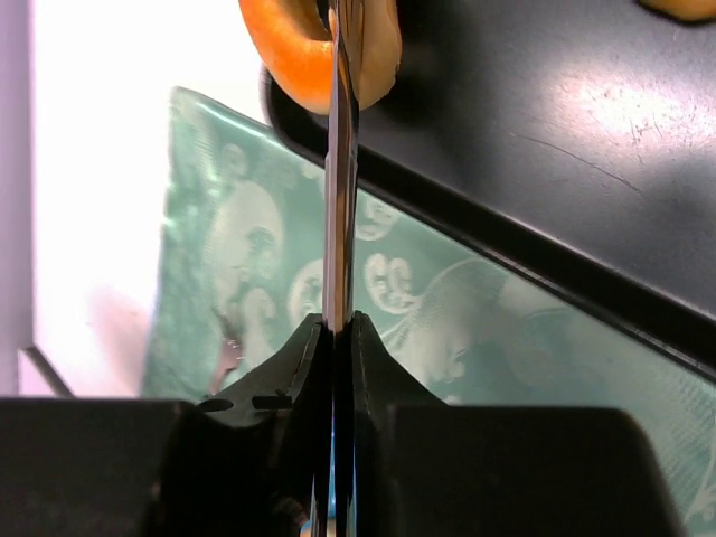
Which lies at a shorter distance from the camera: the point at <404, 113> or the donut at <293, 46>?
donut at <293, 46>
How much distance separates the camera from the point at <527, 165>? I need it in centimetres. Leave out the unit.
19.8
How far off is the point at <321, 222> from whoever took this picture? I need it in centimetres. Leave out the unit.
26.8
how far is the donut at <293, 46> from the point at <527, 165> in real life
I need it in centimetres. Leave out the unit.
11.7
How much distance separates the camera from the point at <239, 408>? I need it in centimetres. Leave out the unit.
7.1
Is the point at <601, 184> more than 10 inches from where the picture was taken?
No
